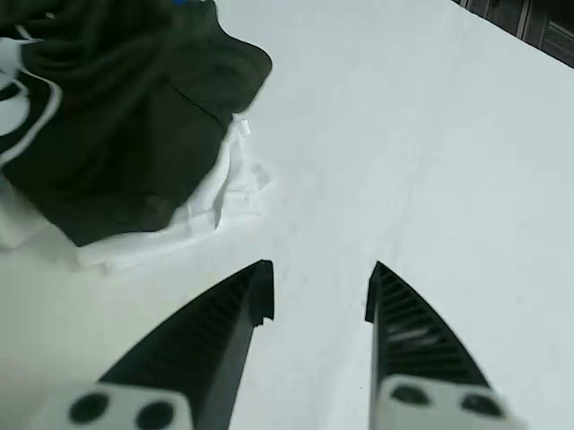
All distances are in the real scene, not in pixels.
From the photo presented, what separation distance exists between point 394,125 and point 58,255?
0.958ft

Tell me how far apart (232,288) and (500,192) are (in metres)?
0.339

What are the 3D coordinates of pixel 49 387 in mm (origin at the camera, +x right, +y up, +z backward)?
(-154, -118, -271)

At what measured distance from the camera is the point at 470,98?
0.392 metres

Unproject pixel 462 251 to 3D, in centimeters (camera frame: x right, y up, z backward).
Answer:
(15.6, -3.7, -35.5)

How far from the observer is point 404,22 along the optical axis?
0.398 meters

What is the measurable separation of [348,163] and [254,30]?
0.477 ft

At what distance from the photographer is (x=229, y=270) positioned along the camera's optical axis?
1.018ft

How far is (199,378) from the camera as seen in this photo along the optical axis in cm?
8.4

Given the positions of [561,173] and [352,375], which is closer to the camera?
[352,375]

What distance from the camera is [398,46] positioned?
39.0 centimetres

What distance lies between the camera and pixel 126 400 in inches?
2.93

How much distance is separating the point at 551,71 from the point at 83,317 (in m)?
0.490

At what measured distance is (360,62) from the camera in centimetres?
37.7

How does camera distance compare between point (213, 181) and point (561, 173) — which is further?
point (561, 173)

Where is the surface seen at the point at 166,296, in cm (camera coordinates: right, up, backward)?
(-8.4, -6.3, -29.8)

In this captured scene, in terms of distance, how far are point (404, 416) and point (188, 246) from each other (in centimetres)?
25.5

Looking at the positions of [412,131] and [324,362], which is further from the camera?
[412,131]

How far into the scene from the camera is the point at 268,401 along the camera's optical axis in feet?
0.965

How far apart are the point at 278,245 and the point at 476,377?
24.3cm

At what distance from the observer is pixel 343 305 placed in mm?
321
